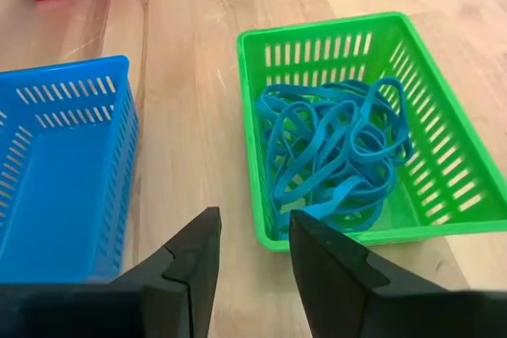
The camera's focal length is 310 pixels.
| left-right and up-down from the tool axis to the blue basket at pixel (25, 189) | left 6.4 inches, down 1.7 inches |
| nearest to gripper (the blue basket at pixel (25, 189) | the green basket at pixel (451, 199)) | the green basket |
